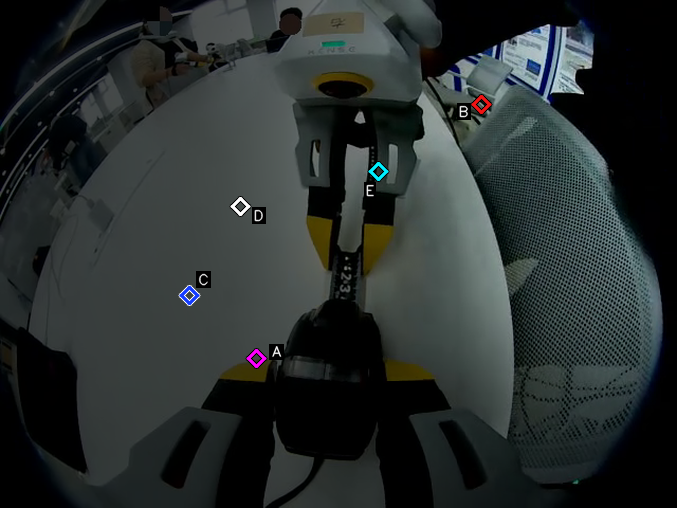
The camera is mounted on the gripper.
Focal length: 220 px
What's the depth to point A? 15.9 centimeters
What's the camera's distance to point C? 18.6 centimeters
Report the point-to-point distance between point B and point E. 180.8 centimeters
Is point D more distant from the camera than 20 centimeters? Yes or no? yes
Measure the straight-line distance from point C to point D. 11.5 centimeters
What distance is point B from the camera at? 110.5 centimeters
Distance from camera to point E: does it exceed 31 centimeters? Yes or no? no
